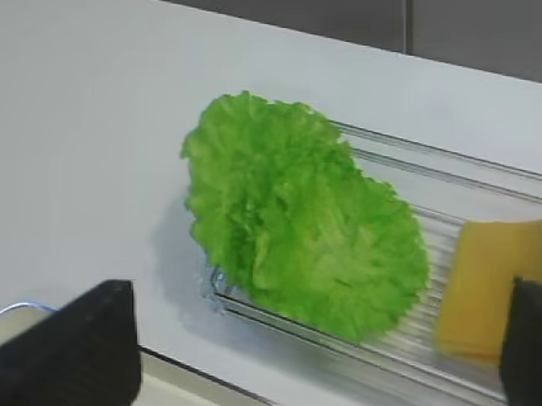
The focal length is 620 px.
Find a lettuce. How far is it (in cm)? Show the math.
Position in the image: (317, 239)
Edge pixels: (198, 127), (405, 312)
Span in the image = √((405 − 198)² + (312 − 127)²) = 278 px
Actual span ≈ 16.6 cm
Depth = focal length × actual span ÷ span in the image = 620 × 16.6 ÷ 278 = 37.0 cm
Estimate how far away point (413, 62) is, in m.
0.507
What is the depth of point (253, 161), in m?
0.352
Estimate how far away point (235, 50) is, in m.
0.539
